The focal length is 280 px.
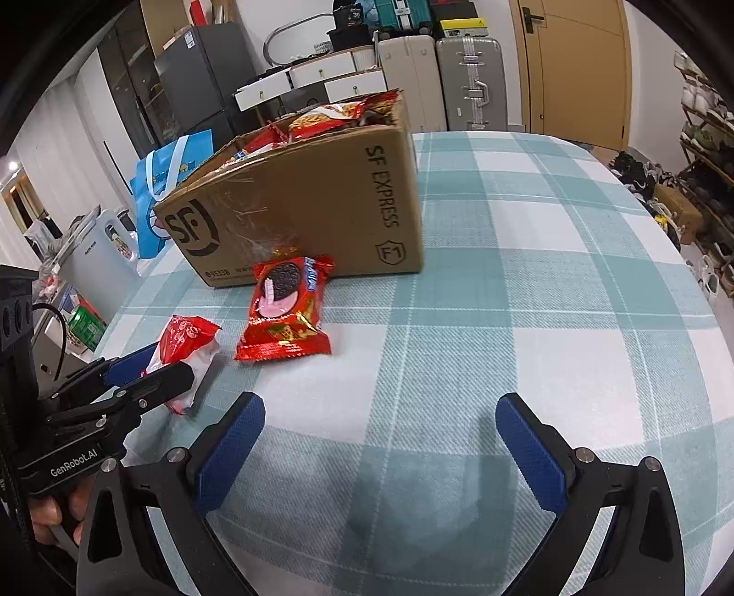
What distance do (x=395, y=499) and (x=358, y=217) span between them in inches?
6.00

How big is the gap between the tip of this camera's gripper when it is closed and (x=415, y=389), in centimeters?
2.2

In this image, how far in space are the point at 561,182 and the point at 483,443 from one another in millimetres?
299

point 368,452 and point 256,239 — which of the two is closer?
point 368,452

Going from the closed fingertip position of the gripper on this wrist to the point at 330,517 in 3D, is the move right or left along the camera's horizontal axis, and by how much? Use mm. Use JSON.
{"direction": "left", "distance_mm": 24}

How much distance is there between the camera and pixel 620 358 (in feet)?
0.396

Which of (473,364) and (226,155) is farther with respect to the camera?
(226,155)

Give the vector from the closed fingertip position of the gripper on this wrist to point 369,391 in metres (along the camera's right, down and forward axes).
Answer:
(-0.007, 0.003, 0.019)

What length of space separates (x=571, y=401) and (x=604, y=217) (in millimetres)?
206

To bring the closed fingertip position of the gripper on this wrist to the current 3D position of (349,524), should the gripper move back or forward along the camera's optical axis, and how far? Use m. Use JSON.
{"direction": "back", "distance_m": 0.025}

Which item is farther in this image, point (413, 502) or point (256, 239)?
point (256, 239)

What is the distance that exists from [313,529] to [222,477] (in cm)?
6.6

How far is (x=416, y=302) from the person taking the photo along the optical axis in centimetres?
17.9

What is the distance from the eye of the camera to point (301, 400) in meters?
0.151

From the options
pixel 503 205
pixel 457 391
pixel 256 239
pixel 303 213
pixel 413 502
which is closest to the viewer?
pixel 413 502

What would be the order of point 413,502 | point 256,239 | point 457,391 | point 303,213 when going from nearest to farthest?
1. point 413,502
2. point 457,391
3. point 303,213
4. point 256,239

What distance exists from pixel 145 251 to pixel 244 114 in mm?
1779

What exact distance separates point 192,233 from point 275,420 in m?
0.158

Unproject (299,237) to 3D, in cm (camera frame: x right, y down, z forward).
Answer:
(-5.3, -5.3, 17.7)

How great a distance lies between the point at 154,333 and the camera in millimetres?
224

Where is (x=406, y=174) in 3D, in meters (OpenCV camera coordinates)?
(0.014, -0.076, 0.135)

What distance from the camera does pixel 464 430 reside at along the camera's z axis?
0.405 ft

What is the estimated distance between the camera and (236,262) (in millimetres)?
204

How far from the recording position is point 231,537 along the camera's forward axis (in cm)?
10.2

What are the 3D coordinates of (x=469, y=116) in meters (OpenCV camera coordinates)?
(0.516, -1.168, 1.269)

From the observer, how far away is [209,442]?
0.231 ft

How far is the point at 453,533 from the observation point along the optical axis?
93mm
